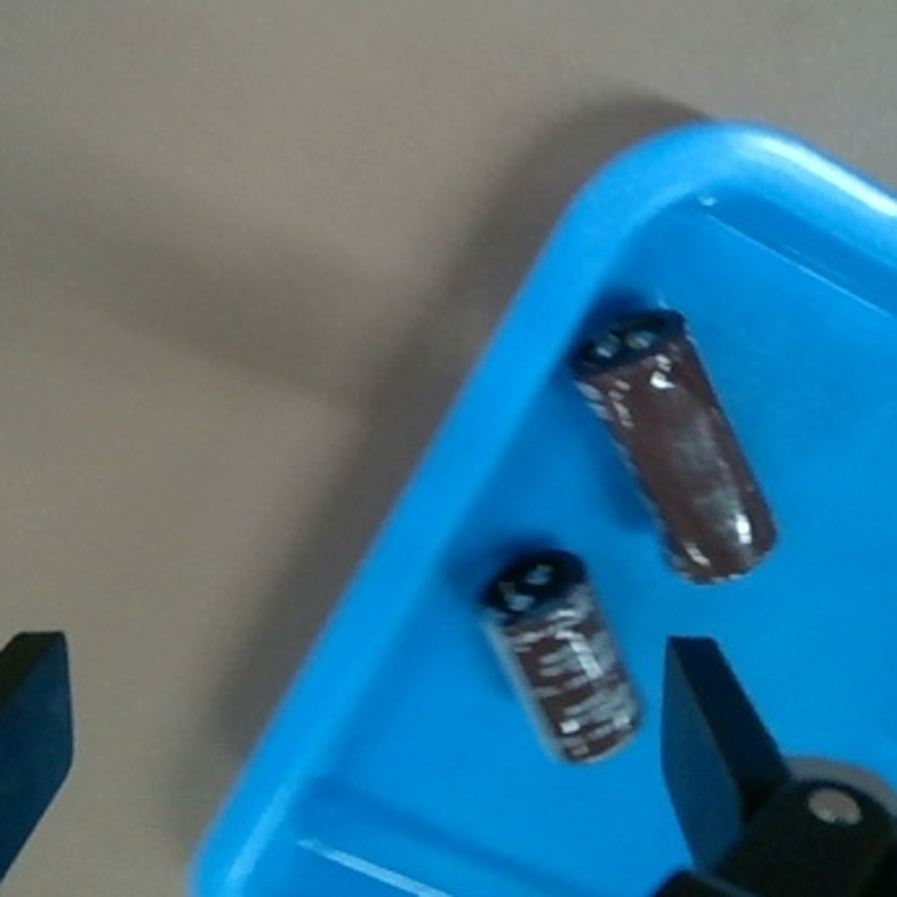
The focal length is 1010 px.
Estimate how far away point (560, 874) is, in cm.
29.8
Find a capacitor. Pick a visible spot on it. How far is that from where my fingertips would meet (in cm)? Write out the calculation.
Where the fingertips would meet: at (366, 691), depth ≈ 16.4 cm
Capacitor: at (565, 656), depth ≈ 24.5 cm
Forward = object depth − fingertip depth = 24.5 − 16.4 = 8.1 cm
Right of the fingertips ≈ 4.3 cm
Down from the fingertips ≈ 2.2 cm
Total distance = √(forward² + right² + down²) = √(8.1² + 4.3² + 2.2²) = 9.4 cm
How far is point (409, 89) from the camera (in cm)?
23.4
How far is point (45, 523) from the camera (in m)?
0.267
